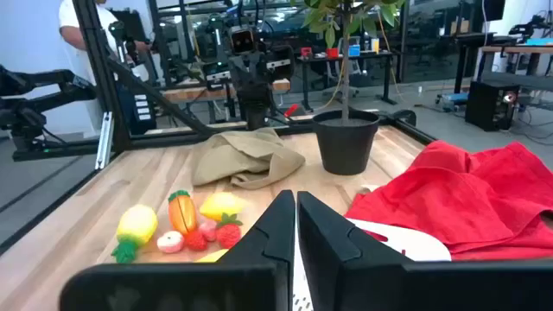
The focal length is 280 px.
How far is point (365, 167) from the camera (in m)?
0.526
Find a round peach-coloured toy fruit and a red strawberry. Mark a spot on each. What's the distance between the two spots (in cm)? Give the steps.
Round peach-coloured toy fruit: at (171, 240), depth ≈ 35.1 cm
Red strawberry: at (227, 232), depth ≈ 34.9 cm
Offset in the image plane ≈ 7.1 cm
Depth offset = 35.1 − 34.9 = 0.2 cm
Total distance = √(offset in the image plane² + depth offset²) = √(7.1² + 0.2²) = 7.1 cm
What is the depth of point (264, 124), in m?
0.758
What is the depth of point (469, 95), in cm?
325.3
